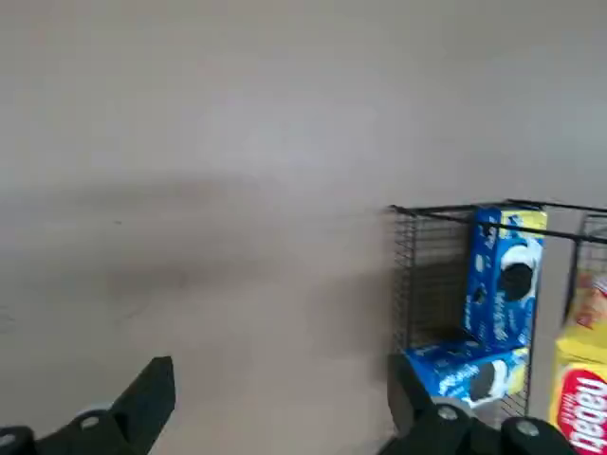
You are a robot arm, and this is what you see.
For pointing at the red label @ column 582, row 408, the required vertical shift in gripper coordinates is down.
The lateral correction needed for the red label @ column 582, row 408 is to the right.
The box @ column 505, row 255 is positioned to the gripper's right.
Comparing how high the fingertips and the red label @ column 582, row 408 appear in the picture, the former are higher.
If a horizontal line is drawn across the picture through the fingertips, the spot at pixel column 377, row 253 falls above it.
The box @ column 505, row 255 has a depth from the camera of 17.5 inches.
